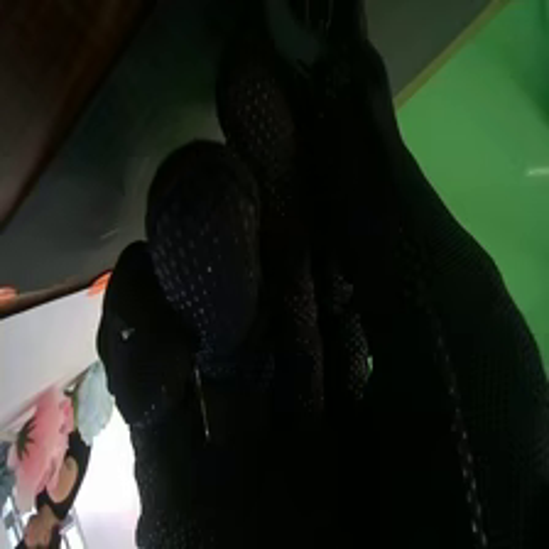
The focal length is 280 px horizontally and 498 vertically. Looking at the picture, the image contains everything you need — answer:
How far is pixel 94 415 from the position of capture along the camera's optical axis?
26.4 centimetres

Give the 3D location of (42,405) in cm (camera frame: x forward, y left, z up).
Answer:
(20.4, 17.5, -5.6)

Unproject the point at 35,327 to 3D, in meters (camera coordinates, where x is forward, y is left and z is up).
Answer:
(0.119, 0.104, -0.013)

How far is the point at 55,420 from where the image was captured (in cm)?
20.9

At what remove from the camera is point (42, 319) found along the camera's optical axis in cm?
11.7

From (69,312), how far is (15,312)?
3.4 centimetres

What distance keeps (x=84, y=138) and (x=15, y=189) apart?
0.051 ft

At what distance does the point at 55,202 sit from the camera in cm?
7.2

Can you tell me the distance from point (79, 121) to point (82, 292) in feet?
0.28

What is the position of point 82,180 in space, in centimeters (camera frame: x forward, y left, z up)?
(7.2, 5.1, 1.4)

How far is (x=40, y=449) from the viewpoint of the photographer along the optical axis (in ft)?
0.68

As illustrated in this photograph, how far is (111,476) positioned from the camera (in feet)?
9.13

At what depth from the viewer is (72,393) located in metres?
0.26

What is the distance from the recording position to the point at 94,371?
0.26 metres

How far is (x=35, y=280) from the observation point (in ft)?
0.30
